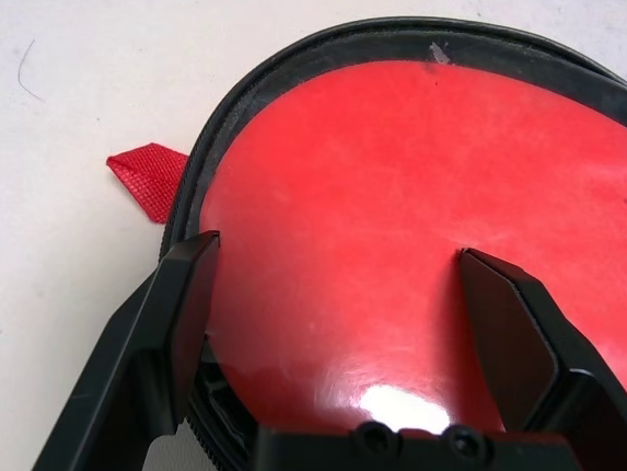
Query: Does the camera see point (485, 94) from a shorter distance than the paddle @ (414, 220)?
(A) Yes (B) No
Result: (B)
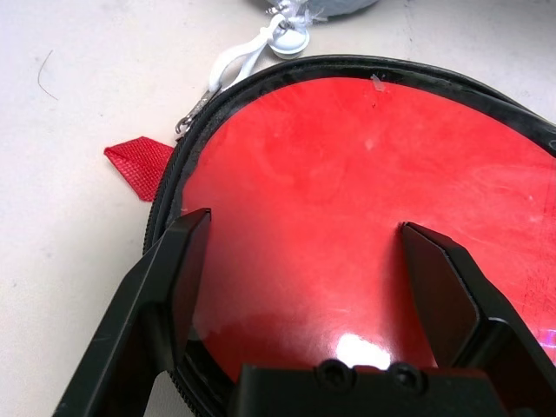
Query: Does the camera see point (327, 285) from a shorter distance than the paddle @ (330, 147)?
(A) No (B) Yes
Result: (B)
